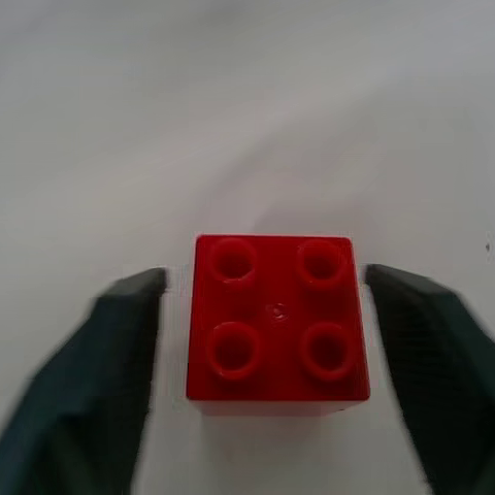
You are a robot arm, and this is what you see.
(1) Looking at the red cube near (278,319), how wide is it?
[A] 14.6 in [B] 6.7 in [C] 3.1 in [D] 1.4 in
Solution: D
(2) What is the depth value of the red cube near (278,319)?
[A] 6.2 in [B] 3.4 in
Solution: B
